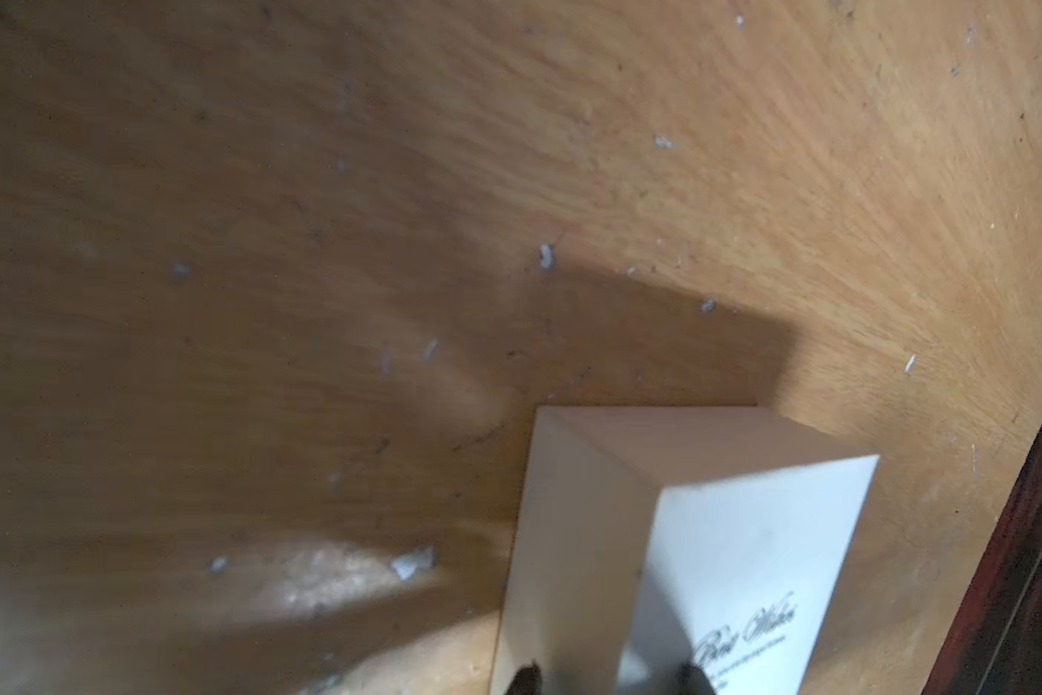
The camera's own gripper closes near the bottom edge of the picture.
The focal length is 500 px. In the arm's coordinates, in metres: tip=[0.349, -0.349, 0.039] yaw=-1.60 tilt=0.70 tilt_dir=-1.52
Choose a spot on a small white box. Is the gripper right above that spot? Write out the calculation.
Small white box: at (688, 517)
Going straight down, the gripper lands at: (590, 684)
Error right in the picture ≈ 0.010 m
Error up in the picture ≈ 0.038 m
Picture right, in the arm's axes = (cos(yaw), sin(yaw)) = (cos(-1.60), sin(-1.60)) = (-0.029, -1.000)
Picture up, in the arm's axes = (-sin(yaw), cos(yaw)) = (1.000, -0.029)
Move = error right * picture right + error up * picture up = 0.010 * (-0.029, -1.000) + 0.038 * (1.000, -0.029) = (0.038, -0.011) m
Goal = tip + move = (0.349, -0.349) + (0.038, -0.011) = (0.387, -0.360) m
Distance to move = sqrt(0.038^2 + (-0.011)^2) = 0.040 m
Lined up (within 0.02 m)? 0.040 >= 0.02, so no
